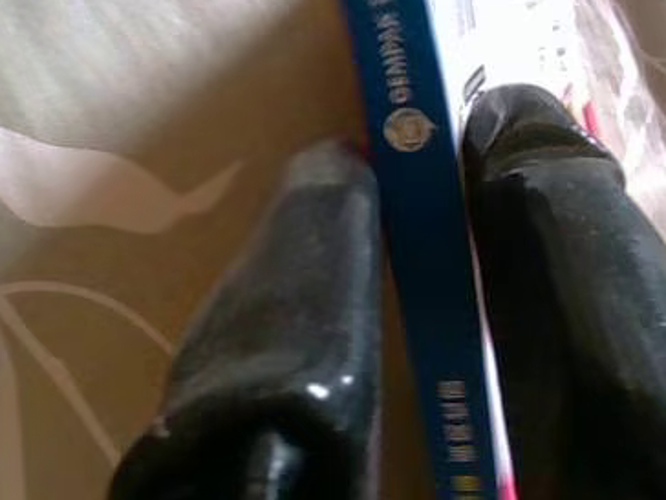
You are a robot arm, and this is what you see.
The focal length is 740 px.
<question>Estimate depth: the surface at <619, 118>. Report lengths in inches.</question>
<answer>9.6 in</answer>
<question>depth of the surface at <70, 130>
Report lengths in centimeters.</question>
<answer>16.5 cm</answer>
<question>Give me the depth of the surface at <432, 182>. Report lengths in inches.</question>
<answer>3.4 in</answer>
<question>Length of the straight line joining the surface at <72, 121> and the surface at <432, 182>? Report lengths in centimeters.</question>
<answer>10.7 cm</answer>
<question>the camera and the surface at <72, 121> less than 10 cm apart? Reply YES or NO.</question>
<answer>NO</answer>
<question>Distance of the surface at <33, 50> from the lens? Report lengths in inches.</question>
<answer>6.4 in</answer>
